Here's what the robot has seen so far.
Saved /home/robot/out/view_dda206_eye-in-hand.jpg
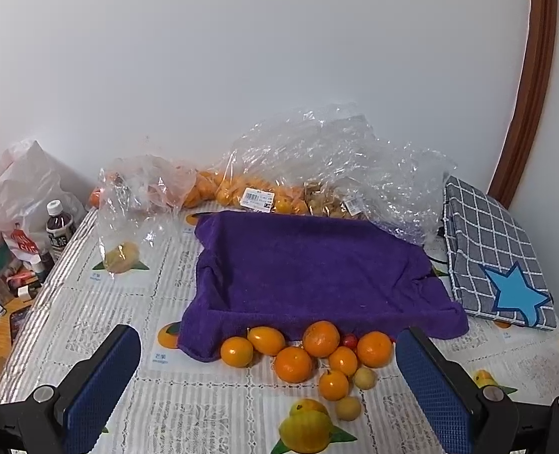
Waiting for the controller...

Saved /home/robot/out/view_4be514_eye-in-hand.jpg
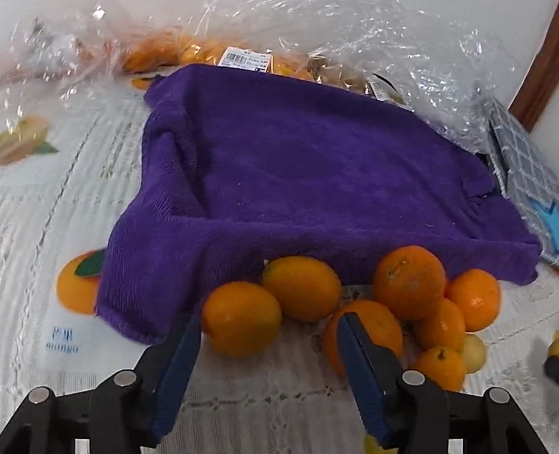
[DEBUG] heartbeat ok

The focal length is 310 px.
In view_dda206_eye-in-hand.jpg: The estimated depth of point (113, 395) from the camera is 77 millimeters.
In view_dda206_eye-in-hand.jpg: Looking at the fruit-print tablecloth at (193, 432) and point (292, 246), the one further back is point (292, 246).
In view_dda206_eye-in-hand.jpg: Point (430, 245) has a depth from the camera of 545 millimeters.
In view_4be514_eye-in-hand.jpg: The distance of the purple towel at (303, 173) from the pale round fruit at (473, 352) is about 175 millimeters.
